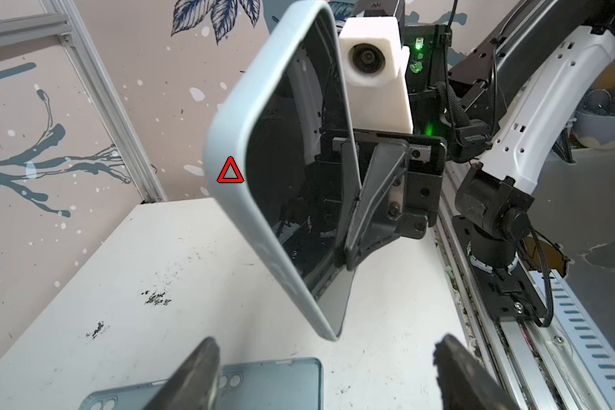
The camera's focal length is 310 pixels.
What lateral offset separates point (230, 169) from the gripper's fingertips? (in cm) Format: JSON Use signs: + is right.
{"right_cm": -2.0}
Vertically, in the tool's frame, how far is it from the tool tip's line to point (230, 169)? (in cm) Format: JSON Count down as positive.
{"down_cm": -5.9}
